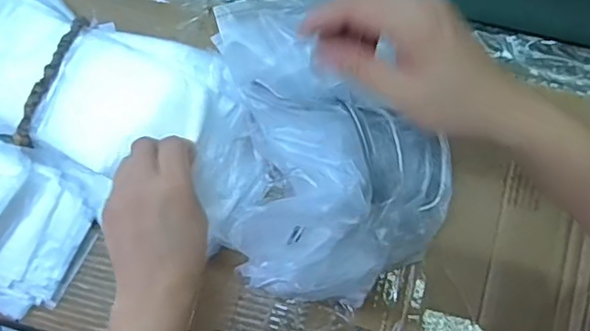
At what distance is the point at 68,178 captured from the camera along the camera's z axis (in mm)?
497

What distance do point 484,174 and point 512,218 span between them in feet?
0.142

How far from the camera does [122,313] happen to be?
0.399m

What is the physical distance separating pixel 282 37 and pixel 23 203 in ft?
0.846

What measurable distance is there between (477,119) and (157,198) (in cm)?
21.6

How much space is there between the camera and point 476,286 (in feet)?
1.579

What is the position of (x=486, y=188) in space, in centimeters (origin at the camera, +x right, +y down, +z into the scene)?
(16.2, 1.9, 48.5)

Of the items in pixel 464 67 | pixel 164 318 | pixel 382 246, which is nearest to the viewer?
pixel 464 67

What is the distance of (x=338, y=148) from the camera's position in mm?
430

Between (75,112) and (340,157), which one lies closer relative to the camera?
(340,157)

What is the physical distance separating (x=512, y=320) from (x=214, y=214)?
0.261m

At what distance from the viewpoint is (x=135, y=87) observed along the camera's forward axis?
47.9cm

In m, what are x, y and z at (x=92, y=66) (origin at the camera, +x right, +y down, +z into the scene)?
(-0.166, -0.082, 0.478)

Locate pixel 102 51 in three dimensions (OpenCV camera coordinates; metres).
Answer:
(-0.158, -0.095, 0.481)

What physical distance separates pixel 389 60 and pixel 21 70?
0.315 meters

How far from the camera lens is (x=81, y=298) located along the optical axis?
1.663 feet

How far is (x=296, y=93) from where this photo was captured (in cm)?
43.5

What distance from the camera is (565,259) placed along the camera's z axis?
0.476m

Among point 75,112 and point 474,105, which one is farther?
point 75,112

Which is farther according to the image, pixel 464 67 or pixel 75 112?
pixel 75 112

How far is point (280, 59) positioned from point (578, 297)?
1.017ft

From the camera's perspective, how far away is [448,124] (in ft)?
1.124

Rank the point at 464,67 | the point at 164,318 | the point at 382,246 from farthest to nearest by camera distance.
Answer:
1. the point at 382,246
2. the point at 164,318
3. the point at 464,67
